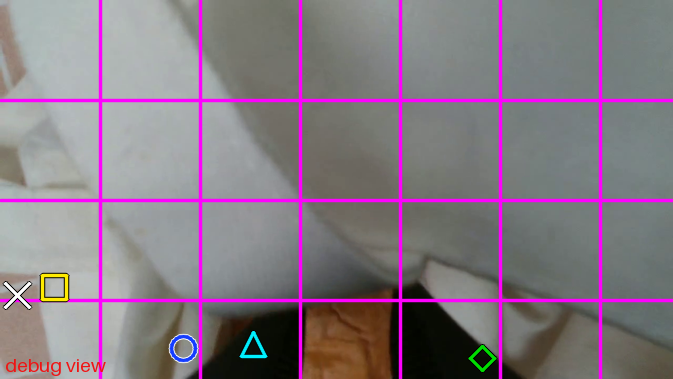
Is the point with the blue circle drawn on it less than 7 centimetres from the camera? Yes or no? No.
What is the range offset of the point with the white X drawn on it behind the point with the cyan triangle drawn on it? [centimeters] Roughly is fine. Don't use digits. Fourteen centimetres.
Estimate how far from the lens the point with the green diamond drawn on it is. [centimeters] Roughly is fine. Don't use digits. Eight centimetres.
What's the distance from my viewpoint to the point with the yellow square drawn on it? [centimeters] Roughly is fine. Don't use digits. Fourteen centimetres.
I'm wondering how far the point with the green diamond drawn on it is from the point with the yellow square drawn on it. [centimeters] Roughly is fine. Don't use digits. Twelve centimetres.
